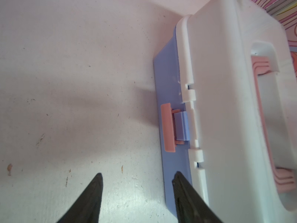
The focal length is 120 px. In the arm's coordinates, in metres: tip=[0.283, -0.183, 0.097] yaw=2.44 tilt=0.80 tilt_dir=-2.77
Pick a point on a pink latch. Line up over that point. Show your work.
Pink latch: pixel (168, 127)
Spot straight below the gripper: (109, 162)
Error right in the image ≈ 0.048 m
Error up in the image ≈ 0.041 m
Image right, in the arm's axes = (cos(yaw), sin(yaw)) = (cos(2.44), sin(2.44)) = (-0.764, 0.645)
Image up, in the arm's axes = (-sin(yaw), cos(yaw)) = (-0.645, -0.764)
Move = error right × image right + error up × image up = 0.048 × (-0.764, 0.645) + 0.041 × (-0.645, -0.764) = (-0.063, 0.000) m
New position = tip + move = (0.283, -0.183) + (-0.063, 0.000) = (0.220, -0.183) m
Length of the move = √((-0.063)² + 0.000²) = 0.063 m
Already lined up (within 0.02 m)? 0.063 ≥ 0.02, so no
